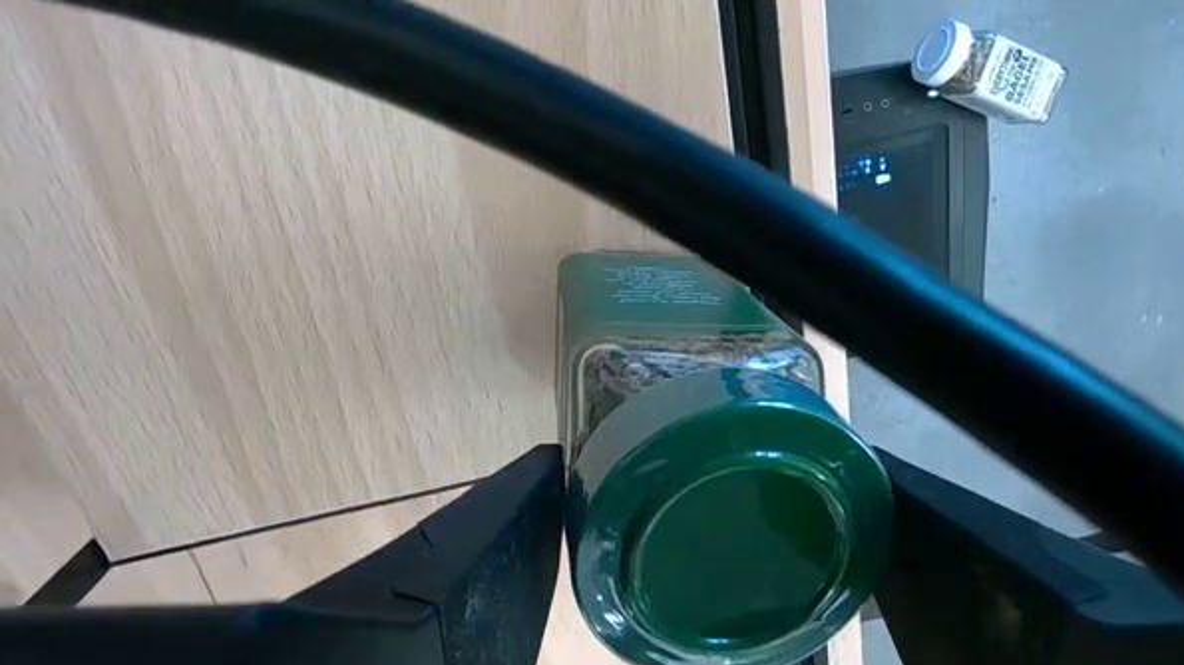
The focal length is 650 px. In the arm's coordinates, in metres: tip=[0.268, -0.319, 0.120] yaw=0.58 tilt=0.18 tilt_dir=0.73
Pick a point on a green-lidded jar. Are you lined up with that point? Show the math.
Green-lidded jar: at (721, 522)
Going straight down, the gripper lands at: (706, 471)
Offset right in the image ≈ -0.004 m
Offset up in the image ≈ 0.006 m, after correcting for the viewing angle (in raw pixels, the point is below the landing spot)
Image right, in the arm's axes = (cos(yaw), sin(yaw)) = (cos(0.58), sin(0.58)) = (0.836, 0.548)
Image up, in the arm's axes = (-sin(yaw), cos(yaw)) = (-0.548, 0.836)
Move = offset right · image right + offset up · image up = -0.004 · (0.836, 0.548) + 0.006 · (-0.548, 0.836) = (-0.007, 0.003) m
Target = tip + move = (0.268, -0.319) + (-0.007, 0.003) = (0.261, -0.316) m
Distance to move = √((-0.007)² + 0.003²) = 0.008 m
Lined up (within 0.02 m)? 0.008 < 0.02, so yes
